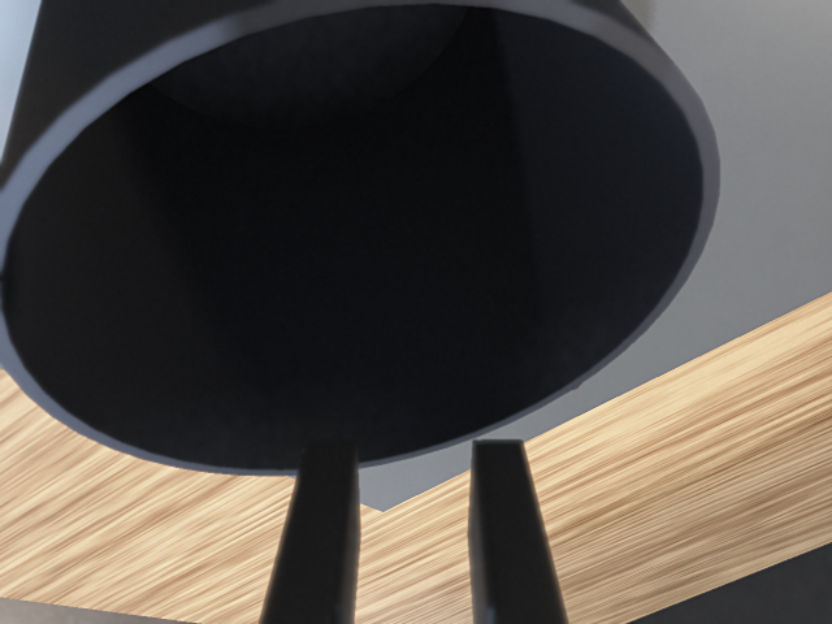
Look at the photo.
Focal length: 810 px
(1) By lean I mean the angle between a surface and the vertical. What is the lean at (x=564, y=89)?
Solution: 5 degrees
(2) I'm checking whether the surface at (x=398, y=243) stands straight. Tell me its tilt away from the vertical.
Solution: 5 degrees
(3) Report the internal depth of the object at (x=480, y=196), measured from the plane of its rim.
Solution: 85 millimeters
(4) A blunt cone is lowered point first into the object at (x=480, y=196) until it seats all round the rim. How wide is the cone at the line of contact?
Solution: 93 millimeters
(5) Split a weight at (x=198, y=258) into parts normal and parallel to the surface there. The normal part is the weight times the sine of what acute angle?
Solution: 5 degrees
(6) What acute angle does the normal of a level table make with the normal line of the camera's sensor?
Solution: 55 degrees
